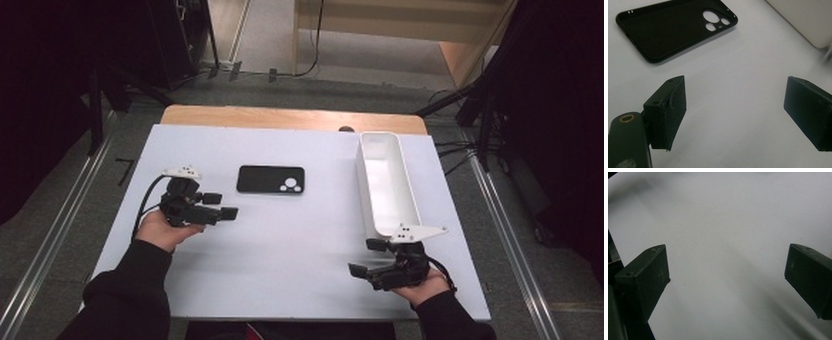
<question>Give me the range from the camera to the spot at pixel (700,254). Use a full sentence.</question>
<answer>The spot at pixel (700,254) sits 7.7 inches from the camera.</answer>
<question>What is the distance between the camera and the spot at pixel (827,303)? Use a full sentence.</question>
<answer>From the lens, the spot at pixel (827,303) is about 2.7 inches away.</answer>
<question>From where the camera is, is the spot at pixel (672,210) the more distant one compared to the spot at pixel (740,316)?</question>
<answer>yes</answer>
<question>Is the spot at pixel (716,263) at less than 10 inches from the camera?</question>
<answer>yes</answer>
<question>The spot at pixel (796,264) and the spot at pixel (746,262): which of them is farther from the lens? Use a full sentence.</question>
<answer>From the camera's viewpoint, the farther of the spot at pixel (796,264) and the spot at pixel (746,262) is the spot at pixel (746,262).</answer>
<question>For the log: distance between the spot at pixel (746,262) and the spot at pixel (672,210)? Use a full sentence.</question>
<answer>Measured in 3D, the distance from the spot at pixel (746,262) to the spot at pixel (672,210) is 6.8 inches.</answer>
